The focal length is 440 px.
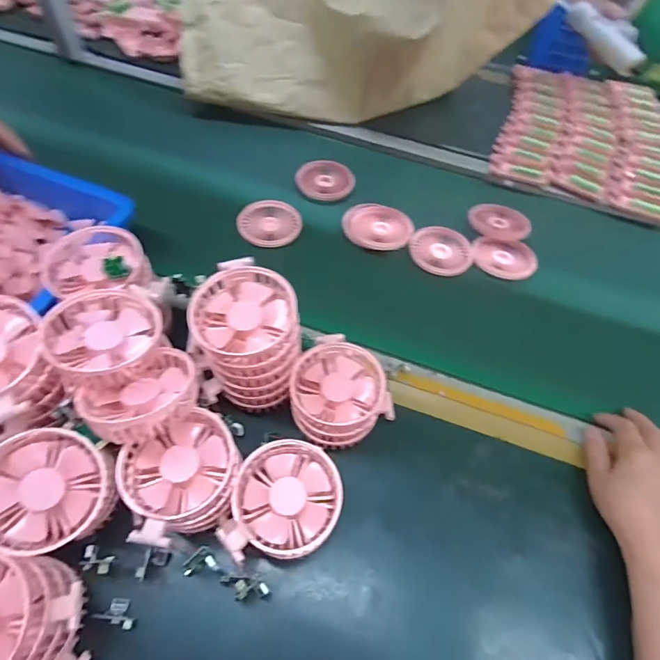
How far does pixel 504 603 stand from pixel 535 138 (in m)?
0.75

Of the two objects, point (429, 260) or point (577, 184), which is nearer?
point (429, 260)

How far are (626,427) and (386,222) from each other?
1.278 ft

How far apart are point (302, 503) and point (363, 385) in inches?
5.12

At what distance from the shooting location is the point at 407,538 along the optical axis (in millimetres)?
420

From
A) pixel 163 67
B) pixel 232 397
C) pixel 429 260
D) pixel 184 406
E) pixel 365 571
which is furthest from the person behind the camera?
pixel 163 67

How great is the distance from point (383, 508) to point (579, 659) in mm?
205

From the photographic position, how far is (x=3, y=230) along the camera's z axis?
52.2 cm

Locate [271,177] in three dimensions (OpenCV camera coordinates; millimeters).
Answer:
(-93, -244, 702)

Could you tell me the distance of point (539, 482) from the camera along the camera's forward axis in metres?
0.46

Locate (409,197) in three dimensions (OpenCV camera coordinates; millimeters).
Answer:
(130, -217, 715)

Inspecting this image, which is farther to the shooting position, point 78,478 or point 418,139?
point 418,139

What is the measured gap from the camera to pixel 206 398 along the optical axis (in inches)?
17.60

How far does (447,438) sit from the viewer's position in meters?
0.47

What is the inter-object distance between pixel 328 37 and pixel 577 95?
1.845 ft

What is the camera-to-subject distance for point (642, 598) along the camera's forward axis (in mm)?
377

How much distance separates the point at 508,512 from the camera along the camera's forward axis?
44.5 centimetres

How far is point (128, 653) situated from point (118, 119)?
2.251 ft

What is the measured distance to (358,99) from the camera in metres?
0.79

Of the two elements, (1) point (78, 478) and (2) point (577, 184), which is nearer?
(1) point (78, 478)

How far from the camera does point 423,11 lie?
0.66m

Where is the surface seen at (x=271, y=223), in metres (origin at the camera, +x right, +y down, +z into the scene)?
(-0.087, -0.157, 0.645)

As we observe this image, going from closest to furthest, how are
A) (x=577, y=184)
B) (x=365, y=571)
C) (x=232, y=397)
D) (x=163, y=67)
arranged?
(x=365, y=571) → (x=232, y=397) → (x=577, y=184) → (x=163, y=67)
